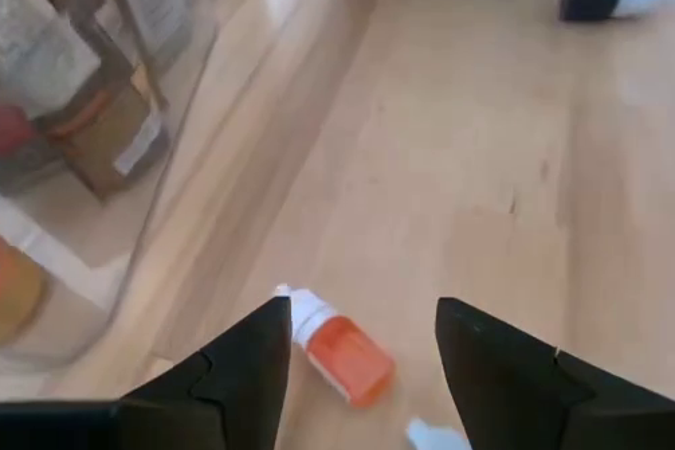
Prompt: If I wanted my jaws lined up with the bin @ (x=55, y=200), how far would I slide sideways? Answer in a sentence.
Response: It's 14 cm left.

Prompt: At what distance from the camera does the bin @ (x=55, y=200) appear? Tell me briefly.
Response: Close to 20 cm.

